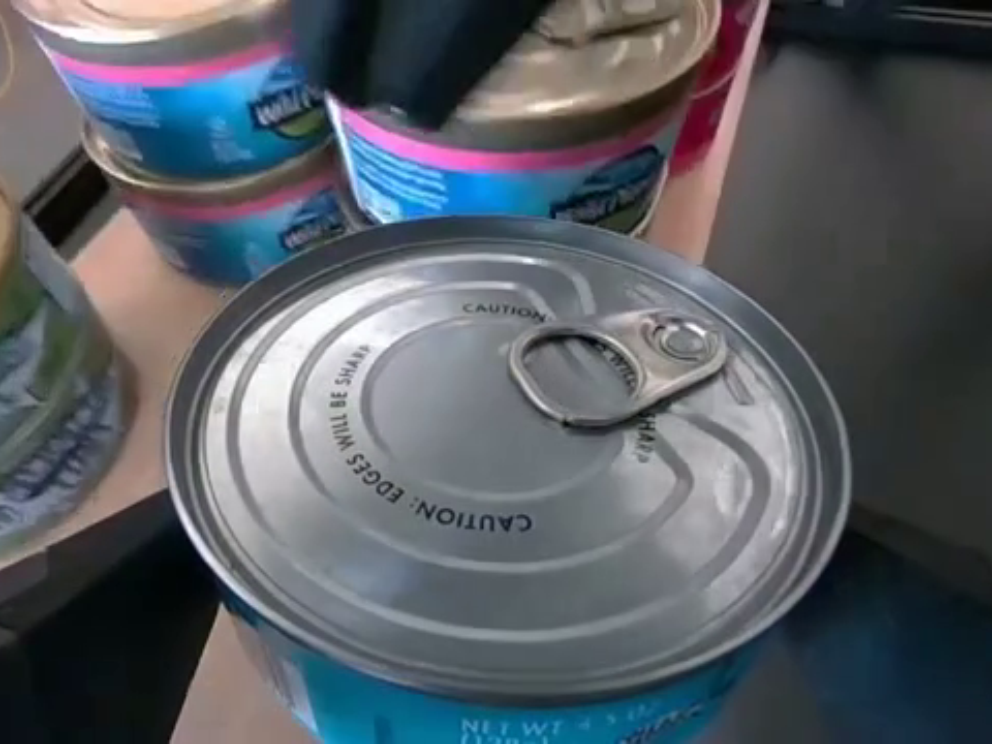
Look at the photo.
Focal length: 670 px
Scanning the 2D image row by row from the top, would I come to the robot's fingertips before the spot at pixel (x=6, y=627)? Yes.
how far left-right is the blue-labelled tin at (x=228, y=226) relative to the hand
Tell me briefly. 70 mm left or so.
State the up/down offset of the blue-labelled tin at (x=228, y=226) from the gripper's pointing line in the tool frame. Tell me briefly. Should be 30 mm up.
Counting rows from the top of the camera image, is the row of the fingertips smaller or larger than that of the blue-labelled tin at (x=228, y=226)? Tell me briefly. The row number is larger for the fingertips.
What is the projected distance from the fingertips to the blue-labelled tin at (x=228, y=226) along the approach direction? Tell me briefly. Something like 106 mm.
